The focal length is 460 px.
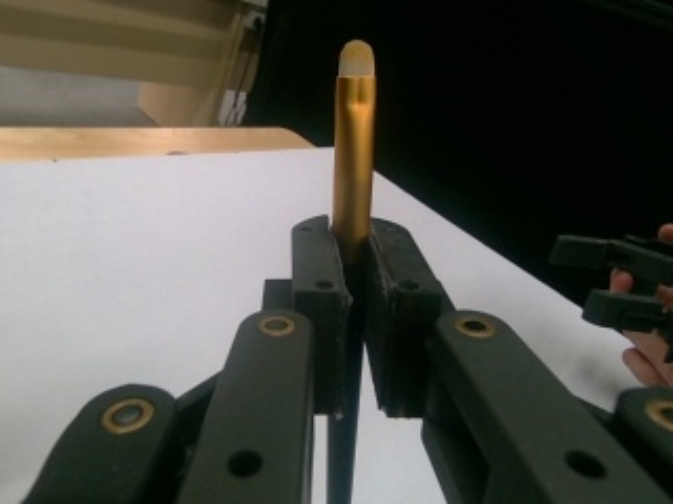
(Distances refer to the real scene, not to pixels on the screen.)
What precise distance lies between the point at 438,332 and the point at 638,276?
362 millimetres

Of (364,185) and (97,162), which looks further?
(97,162)

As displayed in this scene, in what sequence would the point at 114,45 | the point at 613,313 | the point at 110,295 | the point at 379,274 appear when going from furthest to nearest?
1. the point at 114,45
2. the point at 613,313
3. the point at 110,295
4. the point at 379,274

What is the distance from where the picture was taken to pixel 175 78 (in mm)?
1706

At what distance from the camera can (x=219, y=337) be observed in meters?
0.281

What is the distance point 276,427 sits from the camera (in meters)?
0.053

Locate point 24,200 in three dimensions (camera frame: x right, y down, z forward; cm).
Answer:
(-22.4, -3.7, 31.0)

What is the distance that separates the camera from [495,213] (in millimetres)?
1173

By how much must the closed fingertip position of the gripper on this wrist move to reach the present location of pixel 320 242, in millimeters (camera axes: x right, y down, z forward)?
(-5, -4, -14)

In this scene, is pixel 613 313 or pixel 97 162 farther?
pixel 97 162

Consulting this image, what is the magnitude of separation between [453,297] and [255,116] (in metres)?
1.331

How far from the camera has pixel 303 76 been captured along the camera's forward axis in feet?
4.677

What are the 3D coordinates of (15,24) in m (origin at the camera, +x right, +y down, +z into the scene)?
(-0.927, -0.661, 1.241)

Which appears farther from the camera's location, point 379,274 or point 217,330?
point 217,330

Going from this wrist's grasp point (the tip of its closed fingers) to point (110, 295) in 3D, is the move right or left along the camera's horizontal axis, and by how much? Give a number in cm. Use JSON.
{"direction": "left", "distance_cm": 14.1}

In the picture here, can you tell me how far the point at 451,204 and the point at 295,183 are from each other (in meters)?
0.815

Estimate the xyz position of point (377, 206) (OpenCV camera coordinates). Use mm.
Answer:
(47, -53, 538)

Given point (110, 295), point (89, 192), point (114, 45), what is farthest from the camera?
point (114, 45)

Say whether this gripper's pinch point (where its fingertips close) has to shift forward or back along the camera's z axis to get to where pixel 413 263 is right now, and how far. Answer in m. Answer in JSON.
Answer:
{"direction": "back", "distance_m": 0.022}

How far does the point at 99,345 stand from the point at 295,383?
0.221 meters

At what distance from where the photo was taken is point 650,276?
360 mm

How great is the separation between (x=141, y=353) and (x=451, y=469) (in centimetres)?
21.7

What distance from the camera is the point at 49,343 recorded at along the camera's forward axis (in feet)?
0.748

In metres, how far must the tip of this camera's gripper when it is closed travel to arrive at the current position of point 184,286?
0.221

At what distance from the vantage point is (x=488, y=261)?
1.740 ft

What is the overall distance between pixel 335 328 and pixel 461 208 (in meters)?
1.193

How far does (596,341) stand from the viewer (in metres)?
0.469
